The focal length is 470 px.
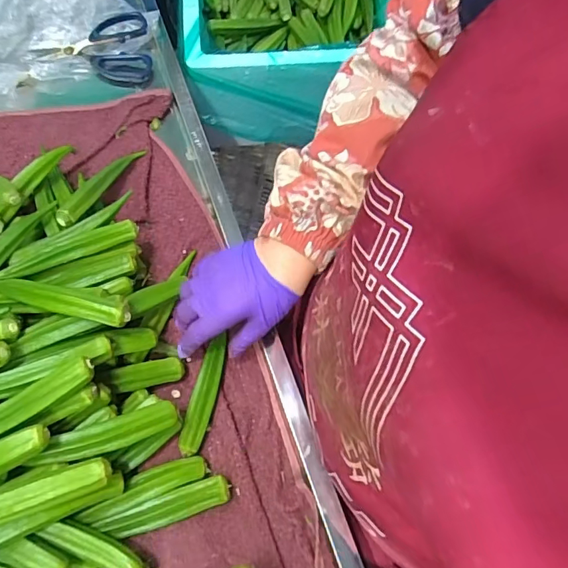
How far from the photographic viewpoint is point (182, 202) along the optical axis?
519 millimetres

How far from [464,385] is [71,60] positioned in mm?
594

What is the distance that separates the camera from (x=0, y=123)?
0.504 meters

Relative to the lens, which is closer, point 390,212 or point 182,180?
point 390,212

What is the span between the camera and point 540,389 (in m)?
0.178

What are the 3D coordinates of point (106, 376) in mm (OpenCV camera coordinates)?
(-157, 80, 396)

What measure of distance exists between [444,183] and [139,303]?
28.5 cm

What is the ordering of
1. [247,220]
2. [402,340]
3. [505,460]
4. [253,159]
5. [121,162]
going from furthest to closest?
[247,220]
[253,159]
[121,162]
[402,340]
[505,460]

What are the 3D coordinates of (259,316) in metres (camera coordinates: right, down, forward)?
(-0.024, 0.026, 0.398)

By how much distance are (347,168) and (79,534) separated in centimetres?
34.9

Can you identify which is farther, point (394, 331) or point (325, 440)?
point (325, 440)

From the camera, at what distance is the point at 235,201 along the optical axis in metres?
1.155

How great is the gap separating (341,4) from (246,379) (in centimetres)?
66.9

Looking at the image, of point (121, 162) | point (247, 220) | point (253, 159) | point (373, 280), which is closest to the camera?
point (373, 280)

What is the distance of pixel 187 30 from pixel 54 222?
36.1cm

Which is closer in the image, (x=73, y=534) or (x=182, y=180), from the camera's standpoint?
(x=73, y=534)

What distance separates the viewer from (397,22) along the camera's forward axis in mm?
365

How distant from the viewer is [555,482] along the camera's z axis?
169mm

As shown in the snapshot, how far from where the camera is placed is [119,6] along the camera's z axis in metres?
0.584

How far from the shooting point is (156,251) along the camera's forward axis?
0.486 metres

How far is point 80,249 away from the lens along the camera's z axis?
0.414m

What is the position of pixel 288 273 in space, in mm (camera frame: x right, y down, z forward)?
(0, -10, 388)

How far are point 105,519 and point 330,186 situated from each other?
0.322 metres
